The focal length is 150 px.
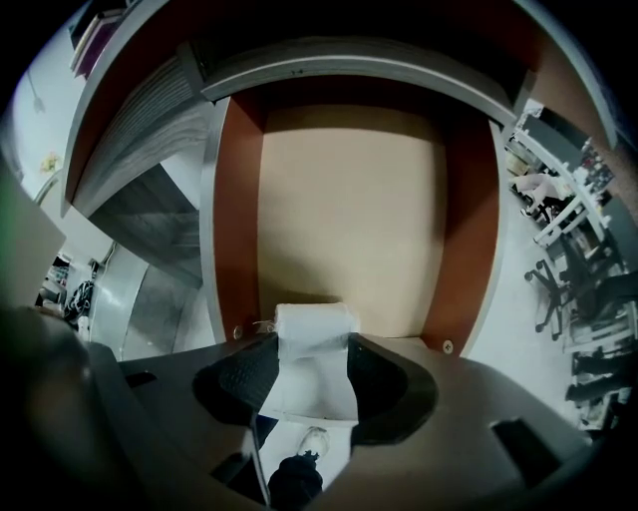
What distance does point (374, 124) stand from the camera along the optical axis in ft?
0.312

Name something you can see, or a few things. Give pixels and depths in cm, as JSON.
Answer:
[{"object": "desk drawer", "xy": [349, 216], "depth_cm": 11.4}]

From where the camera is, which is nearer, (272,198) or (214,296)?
(214,296)

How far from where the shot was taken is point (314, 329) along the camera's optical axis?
9.4 centimetres

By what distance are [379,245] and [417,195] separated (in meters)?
0.055

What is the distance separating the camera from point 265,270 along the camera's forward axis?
4.97 inches

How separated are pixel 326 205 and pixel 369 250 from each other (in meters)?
0.050

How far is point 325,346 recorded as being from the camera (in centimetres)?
9.3

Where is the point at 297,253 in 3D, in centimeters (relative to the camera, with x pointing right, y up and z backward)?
(-1.7, 0.4, -12.2)

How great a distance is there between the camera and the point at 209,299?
3.04 inches

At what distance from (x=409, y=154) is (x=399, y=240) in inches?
2.94

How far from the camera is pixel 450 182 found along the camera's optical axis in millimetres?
99

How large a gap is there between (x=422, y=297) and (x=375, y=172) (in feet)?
0.398

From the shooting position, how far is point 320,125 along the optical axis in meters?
0.098

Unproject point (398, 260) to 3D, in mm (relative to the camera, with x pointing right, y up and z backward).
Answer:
(69, -3, -119)

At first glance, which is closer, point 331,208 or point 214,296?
point 214,296

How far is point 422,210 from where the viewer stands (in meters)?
0.109

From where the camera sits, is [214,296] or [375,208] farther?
[375,208]
